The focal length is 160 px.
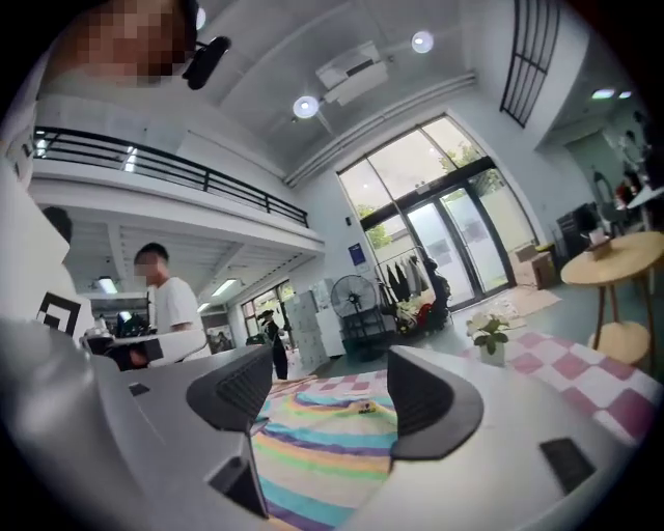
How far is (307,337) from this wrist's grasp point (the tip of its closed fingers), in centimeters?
375.7

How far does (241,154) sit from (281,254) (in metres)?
2.63

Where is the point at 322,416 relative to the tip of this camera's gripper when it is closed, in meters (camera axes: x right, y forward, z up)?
(-0.005, 0.211, -0.322)

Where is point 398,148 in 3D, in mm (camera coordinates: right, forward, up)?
(1822, 3168, 3101)

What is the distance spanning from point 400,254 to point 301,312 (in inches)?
101.09

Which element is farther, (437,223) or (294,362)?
(294,362)

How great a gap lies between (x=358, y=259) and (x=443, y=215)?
209.1cm

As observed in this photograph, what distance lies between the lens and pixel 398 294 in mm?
2783

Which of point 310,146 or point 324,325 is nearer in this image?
point 324,325

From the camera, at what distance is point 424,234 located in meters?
2.96

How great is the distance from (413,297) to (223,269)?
3713 mm

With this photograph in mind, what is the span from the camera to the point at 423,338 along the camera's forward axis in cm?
216.5

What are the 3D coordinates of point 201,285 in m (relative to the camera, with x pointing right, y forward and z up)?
(-3.338, 3.528, -0.389)

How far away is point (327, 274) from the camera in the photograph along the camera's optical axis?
3.79m

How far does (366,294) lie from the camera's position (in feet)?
9.17

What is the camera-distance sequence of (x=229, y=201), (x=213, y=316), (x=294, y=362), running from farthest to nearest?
(x=213, y=316) → (x=294, y=362) → (x=229, y=201)

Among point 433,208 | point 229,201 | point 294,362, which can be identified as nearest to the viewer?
point 229,201

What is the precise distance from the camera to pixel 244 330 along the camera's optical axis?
5.55 m

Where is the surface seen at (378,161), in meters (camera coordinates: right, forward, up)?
(1.322, 3.454, 2.839)

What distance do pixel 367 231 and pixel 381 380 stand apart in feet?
11.37

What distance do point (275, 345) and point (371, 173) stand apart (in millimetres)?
4490

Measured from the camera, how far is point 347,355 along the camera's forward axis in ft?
9.39

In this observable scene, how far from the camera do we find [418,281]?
2494 mm

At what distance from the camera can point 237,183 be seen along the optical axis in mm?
2418

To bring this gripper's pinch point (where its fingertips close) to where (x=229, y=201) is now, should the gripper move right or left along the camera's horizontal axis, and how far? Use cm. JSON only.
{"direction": "left", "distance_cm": 134.6}

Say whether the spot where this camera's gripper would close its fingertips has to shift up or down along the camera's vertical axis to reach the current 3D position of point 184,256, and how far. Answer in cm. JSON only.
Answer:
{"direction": "up", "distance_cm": 31.2}

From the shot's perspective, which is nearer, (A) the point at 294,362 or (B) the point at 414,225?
(B) the point at 414,225
